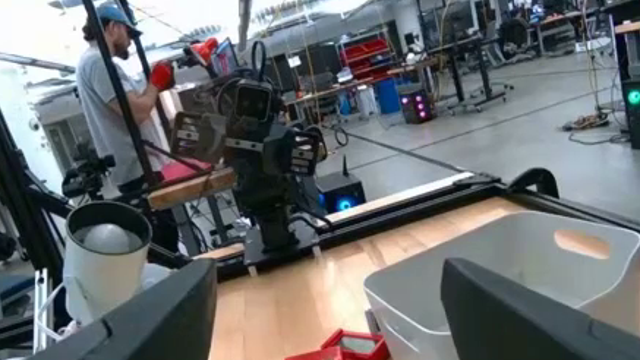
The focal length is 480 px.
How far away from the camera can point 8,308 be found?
7.636 ft

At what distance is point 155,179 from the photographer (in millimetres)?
2183

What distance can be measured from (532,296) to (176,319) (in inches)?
2.41

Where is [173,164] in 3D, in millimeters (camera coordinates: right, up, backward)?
(-755, 79, -2413)

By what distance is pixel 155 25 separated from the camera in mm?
4913

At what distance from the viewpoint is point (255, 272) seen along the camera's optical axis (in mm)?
747

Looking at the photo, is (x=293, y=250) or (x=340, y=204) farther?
(x=340, y=204)

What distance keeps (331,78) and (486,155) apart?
7.065 feet

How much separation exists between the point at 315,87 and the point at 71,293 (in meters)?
5.21

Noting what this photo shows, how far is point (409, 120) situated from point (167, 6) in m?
3.16

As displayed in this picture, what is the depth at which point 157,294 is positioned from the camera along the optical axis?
82 mm

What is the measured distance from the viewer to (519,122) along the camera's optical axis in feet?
16.63

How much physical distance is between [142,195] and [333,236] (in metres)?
1.52

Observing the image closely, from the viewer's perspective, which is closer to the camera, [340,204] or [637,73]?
[340,204]

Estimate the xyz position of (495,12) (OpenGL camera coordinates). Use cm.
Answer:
(199.2, 190.8, -561.3)

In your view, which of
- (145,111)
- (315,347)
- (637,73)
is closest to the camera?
(315,347)

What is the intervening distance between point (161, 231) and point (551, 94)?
4.70 m

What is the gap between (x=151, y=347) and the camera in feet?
0.22

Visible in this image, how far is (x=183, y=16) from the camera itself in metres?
4.99

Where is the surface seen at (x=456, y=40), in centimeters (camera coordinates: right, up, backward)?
(156.4, 161.5, -566.9)

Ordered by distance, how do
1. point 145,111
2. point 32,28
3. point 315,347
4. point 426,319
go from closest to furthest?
1. point 426,319
2. point 315,347
3. point 145,111
4. point 32,28

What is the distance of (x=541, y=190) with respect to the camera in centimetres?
74.7

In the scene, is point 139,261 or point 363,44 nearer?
point 139,261
